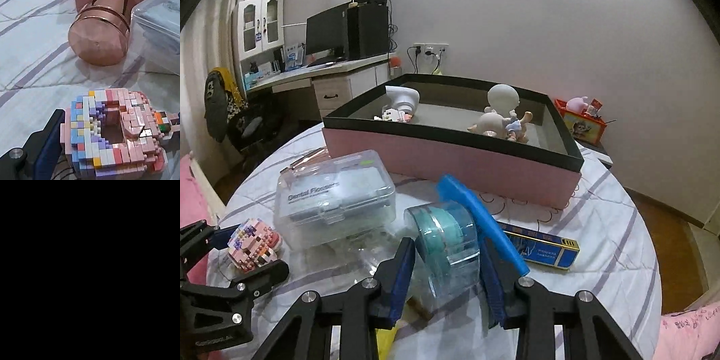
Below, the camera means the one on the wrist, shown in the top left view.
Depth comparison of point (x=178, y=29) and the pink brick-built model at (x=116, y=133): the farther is the pink brick-built model at (x=116, y=133).
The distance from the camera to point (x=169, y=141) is 4 inches.
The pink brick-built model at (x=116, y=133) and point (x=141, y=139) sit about 1 inch from each other.
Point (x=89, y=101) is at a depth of 4 inches.
